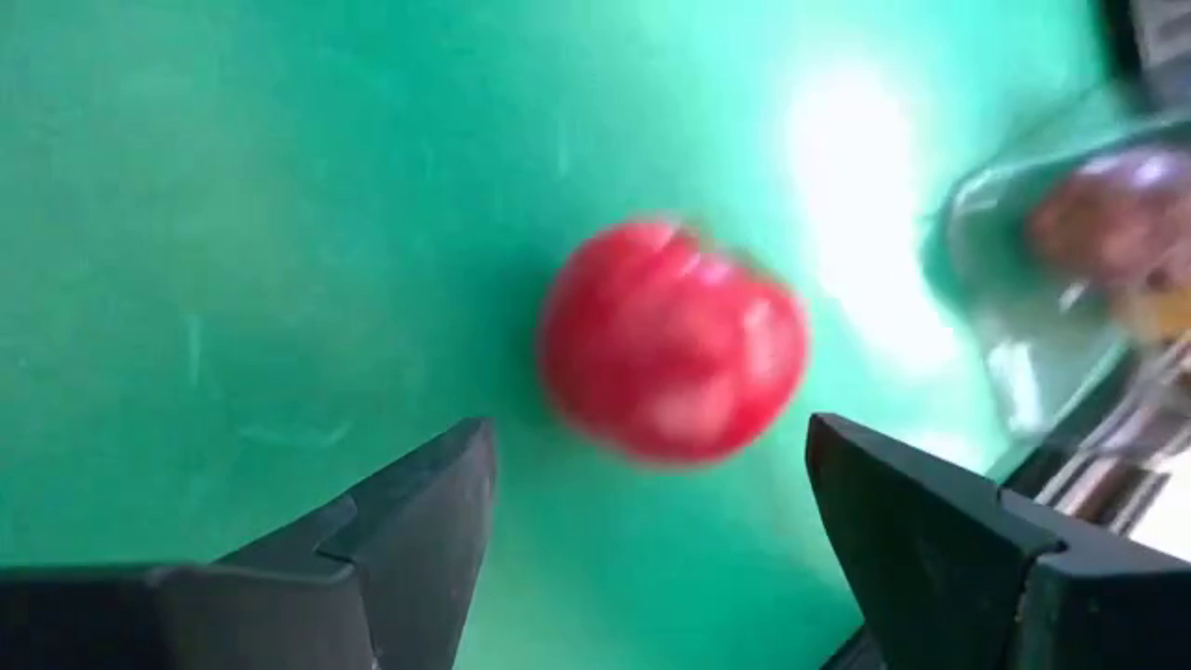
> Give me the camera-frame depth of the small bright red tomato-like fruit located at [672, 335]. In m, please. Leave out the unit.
0.14
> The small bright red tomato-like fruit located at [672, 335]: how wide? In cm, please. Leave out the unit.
7
